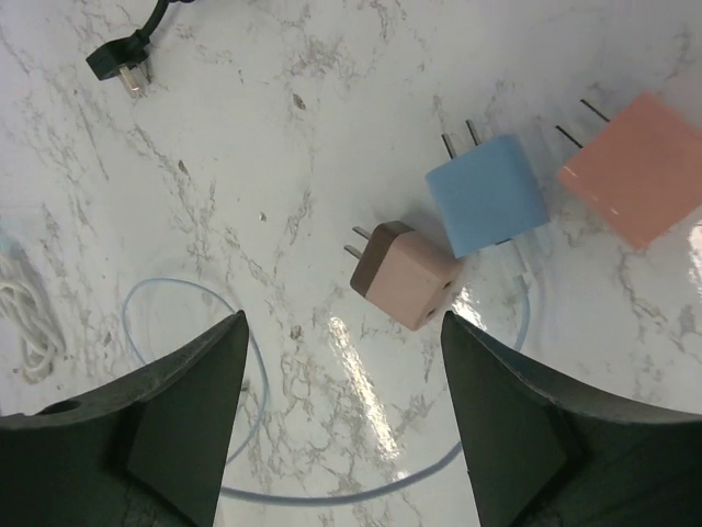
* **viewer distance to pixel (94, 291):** 18.2 inches
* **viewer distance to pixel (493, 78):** 7.8 inches
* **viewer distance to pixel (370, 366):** 10.5 inches
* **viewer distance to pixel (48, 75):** 17.4 inches
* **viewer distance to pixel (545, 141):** 7.5 inches
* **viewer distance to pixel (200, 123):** 12.6 inches
